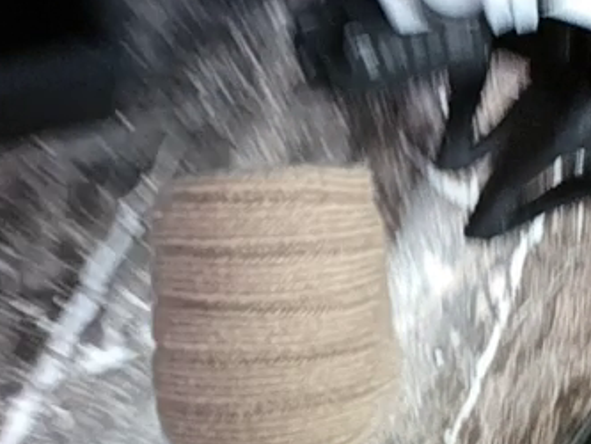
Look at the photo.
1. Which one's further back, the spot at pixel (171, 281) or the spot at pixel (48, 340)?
The spot at pixel (48, 340)
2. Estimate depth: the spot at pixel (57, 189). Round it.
Approximately 0.21m
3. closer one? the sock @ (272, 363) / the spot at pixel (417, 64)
The sock @ (272, 363)
